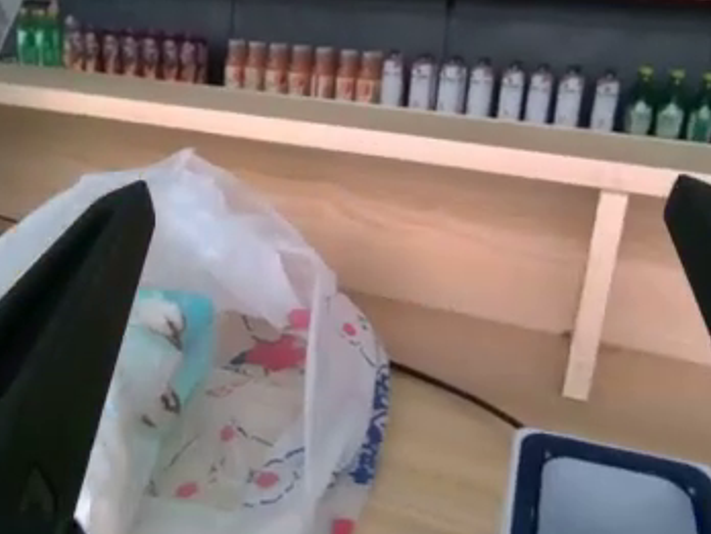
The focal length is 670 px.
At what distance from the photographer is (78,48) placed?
7.086ft

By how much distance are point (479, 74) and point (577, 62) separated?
0.318 meters

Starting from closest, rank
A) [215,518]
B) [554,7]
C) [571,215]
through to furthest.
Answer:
[215,518], [571,215], [554,7]

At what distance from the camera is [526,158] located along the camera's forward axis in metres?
0.447

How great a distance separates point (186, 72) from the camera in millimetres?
2142

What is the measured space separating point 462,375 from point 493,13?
5.780ft

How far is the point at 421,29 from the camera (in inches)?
81.23

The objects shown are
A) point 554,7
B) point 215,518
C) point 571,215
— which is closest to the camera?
point 215,518

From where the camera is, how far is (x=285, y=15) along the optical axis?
220.1 centimetres

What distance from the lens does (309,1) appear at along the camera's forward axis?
2.155 metres

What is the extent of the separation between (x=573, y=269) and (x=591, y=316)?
0.186 ft

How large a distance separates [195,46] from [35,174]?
1602 millimetres

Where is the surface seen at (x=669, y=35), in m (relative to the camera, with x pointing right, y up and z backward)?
(0.879, 0.647, -1.819)

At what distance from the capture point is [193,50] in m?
2.135

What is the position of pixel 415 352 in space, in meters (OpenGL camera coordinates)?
(0.044, -0.062, -0.488)

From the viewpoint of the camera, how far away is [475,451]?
380 mm

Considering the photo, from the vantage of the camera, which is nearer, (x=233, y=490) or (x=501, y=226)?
(x=233, y=490)

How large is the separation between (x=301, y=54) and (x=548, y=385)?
5.832 ft

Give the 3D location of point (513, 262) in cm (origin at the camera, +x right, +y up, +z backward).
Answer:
(12.4, 0.3, -52.2)

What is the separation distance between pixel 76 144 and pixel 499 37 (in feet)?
5.349

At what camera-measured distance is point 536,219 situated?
50.3 cm

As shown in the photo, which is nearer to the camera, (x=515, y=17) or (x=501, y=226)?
(x=501, y=226)

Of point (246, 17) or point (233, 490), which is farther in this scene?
point (246, 17)
